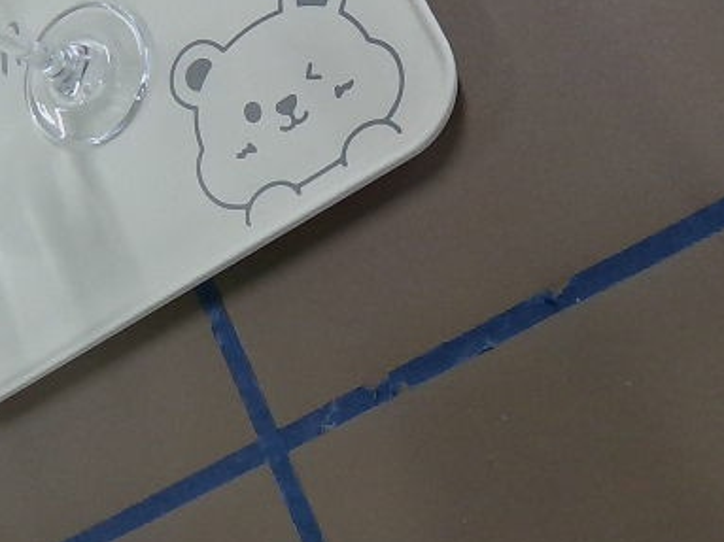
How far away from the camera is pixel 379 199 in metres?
0.356

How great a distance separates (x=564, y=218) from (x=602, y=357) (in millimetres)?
53

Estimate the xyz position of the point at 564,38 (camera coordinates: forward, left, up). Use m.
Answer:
(0.334, -0.078, 0.089)

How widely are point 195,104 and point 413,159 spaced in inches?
4.22

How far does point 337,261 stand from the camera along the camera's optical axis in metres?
0.360

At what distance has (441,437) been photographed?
34.0cm

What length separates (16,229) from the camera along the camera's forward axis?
42.1 centimetres

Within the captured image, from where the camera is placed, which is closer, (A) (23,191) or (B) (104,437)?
(B) (104,437)

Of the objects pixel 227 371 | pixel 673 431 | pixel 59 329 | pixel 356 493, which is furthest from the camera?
pixel 59 329

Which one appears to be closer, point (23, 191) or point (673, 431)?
point (673, 431)

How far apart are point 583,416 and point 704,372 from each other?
0.045 metres

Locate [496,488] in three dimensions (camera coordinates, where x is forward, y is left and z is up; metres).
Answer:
(0.330, -0.050, -0.081)

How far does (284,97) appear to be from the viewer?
37.4cm

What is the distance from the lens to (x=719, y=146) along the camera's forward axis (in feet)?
1.021

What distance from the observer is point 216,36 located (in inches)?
15.30

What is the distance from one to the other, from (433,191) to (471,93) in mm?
42

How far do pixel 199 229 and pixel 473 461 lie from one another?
6.04 inches

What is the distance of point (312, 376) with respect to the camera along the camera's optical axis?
1.182ft

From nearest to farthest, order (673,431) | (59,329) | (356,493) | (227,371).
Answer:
1. (673,431)
2. (356,493)
3. (227,371)
4. (59,329)

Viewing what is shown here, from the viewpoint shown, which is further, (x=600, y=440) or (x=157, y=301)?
(x=157, y=301)

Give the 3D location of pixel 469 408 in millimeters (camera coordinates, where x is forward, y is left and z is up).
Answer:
(336, -41, -52)

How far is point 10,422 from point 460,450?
0.715ft

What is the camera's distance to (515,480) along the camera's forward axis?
32.9cm
